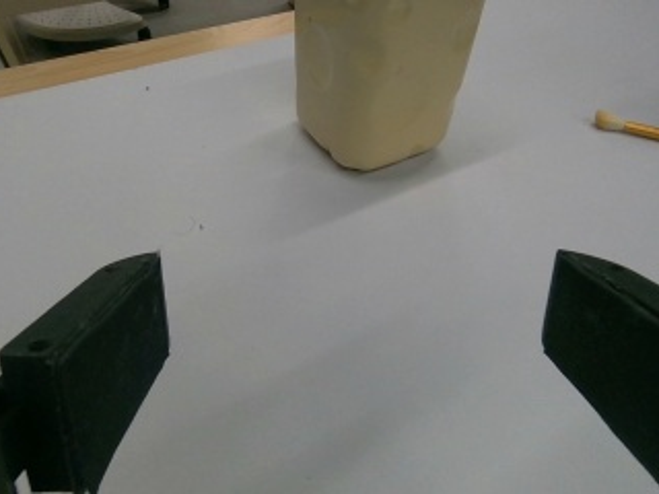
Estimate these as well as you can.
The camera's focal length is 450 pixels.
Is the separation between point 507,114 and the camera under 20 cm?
no
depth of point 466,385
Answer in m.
about 0.189 m
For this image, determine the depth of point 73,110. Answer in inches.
about 12.3 in
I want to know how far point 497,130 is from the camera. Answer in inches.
about 12.5 in
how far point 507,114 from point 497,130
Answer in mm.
about 26 mm
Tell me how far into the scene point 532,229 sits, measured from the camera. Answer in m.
about 0.254 m
